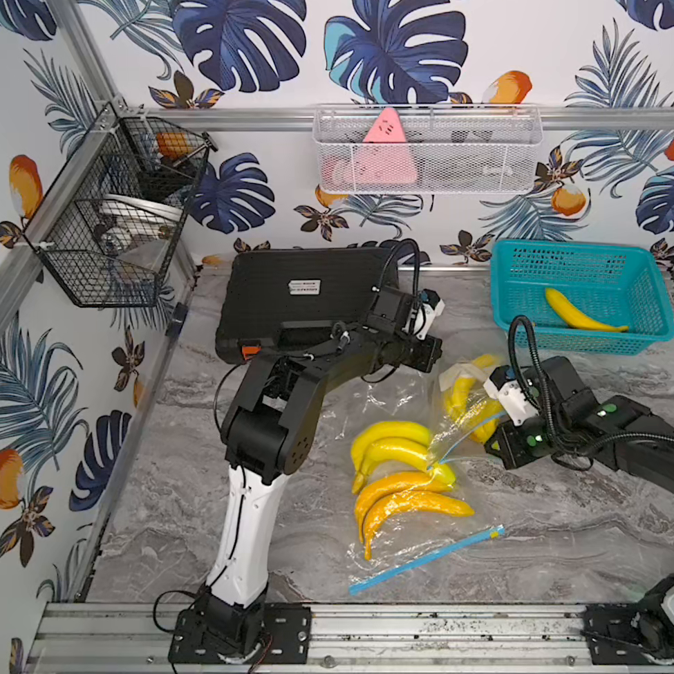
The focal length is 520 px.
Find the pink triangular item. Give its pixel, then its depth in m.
(384, 151), 0.939 m
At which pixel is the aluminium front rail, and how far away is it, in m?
(345, 636), 0.771 m
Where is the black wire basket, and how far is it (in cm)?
(106, 232), 85.1 cm
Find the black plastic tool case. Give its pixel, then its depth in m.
(298, 296), 1.092 m
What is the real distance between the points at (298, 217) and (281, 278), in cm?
15.0
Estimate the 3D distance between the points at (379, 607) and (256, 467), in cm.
35.3
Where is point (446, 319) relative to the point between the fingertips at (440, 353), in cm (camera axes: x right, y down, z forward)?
2.1, -7.0, 11.6
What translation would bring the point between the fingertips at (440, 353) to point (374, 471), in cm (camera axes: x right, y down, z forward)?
-12.5, 20.4, -11.8
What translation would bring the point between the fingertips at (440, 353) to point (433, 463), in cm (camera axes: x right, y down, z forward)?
-2.5, 16.4, -21.4
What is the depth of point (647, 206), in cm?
113.9
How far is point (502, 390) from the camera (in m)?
0.781
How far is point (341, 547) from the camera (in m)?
0.832
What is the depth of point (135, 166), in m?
0.985
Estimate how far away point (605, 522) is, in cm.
87.1
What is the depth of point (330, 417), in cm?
94.6
